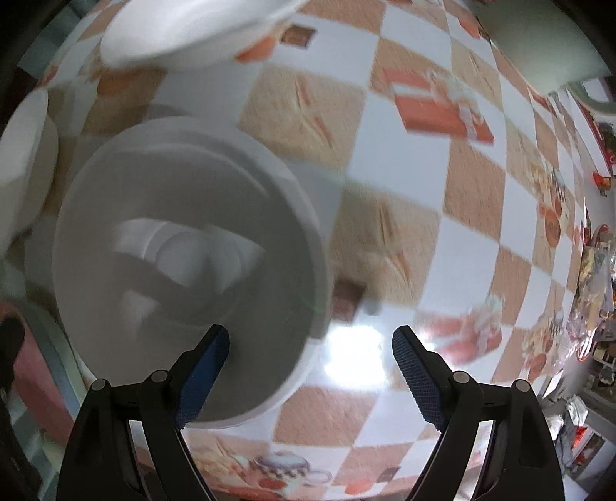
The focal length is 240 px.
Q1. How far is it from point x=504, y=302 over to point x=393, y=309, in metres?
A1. Just about 0.126 m.

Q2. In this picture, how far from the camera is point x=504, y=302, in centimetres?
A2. The camera is 15.7 cm from point x=504, y=302.

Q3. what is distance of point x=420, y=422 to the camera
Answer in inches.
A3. Maybe 6.6 in.

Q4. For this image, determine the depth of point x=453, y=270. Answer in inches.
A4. Maybe 5.6 in.

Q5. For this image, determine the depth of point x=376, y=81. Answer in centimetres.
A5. Maybe 11.6 cm.

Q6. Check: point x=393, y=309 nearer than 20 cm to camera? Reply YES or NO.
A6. YES

